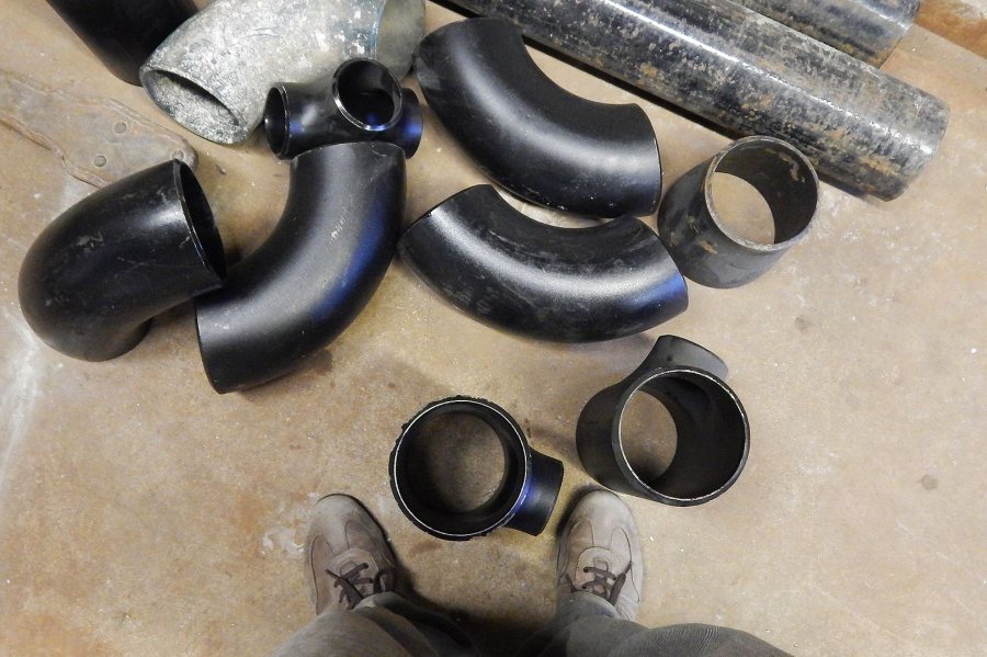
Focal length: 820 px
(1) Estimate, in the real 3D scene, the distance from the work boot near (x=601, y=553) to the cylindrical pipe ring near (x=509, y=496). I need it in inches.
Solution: 7.5 inches
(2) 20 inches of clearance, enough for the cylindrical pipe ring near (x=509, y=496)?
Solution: Yes
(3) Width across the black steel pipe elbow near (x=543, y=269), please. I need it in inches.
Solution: 5.8 inches
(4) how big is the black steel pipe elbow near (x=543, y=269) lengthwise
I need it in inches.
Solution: 15.4 inches
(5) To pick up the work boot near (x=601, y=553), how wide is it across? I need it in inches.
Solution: 4.6 inches
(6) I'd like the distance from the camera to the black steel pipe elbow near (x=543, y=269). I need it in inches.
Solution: 42.8 inches
